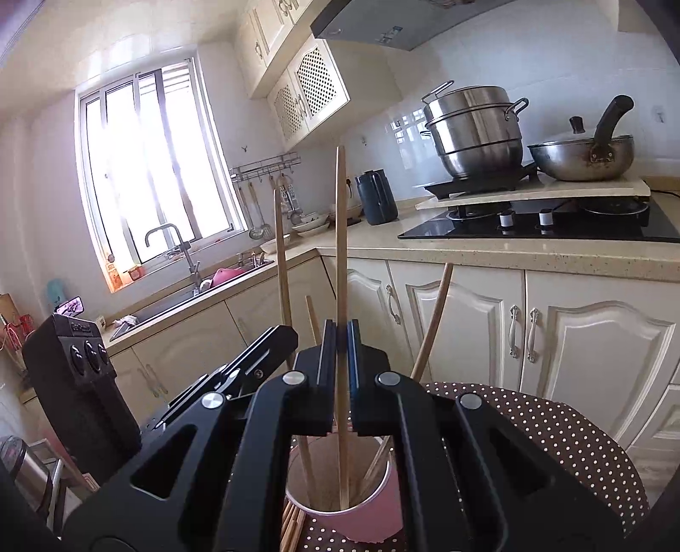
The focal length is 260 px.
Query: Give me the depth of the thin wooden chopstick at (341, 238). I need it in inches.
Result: 5.2 inches
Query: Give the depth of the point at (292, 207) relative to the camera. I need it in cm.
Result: 159.4 centimeters
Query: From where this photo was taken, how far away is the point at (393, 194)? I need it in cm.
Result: 142.3 centimeters
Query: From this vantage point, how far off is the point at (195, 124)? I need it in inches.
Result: 52.3 inches
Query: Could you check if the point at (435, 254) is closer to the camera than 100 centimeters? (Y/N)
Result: Y
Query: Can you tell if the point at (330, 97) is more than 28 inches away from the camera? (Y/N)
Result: Y
